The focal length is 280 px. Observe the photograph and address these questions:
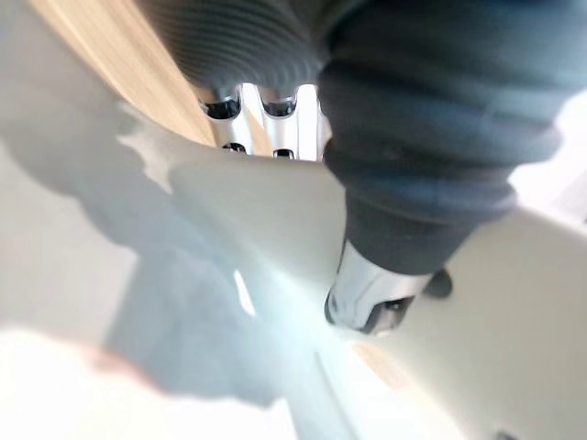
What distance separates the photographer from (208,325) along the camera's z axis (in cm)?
12.1

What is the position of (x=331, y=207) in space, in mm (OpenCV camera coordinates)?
(10, -6, 87)

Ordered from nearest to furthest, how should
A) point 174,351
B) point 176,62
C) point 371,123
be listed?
1. point 371,123
2. point 176,62
3. point 174,351

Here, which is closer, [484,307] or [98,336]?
[484,307]

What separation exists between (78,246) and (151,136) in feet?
0.191

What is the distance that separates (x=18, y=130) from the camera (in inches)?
4.24

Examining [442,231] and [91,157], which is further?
[91,157]

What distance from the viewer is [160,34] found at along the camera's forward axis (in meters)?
0.075

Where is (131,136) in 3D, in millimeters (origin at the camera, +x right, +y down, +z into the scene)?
(-79, -42, 130)

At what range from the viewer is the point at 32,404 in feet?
0.275

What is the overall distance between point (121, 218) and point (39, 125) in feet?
0.163

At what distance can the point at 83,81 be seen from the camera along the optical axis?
12.6 centimetres

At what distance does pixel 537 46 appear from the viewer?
4.1 cm

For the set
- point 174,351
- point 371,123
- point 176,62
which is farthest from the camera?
point 174,351

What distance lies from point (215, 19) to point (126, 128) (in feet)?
0.310

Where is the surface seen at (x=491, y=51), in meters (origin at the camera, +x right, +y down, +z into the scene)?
(0.031, -0.028, 0.045)

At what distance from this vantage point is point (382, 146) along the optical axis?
5.8 cm

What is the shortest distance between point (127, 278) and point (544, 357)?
5.42 inches

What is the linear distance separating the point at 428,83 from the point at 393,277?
0.152 ft

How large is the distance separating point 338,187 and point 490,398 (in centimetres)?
7.3

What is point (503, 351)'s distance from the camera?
73mm

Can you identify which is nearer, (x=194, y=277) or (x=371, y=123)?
(x=371, y=123)

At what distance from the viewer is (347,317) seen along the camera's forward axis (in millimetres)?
87
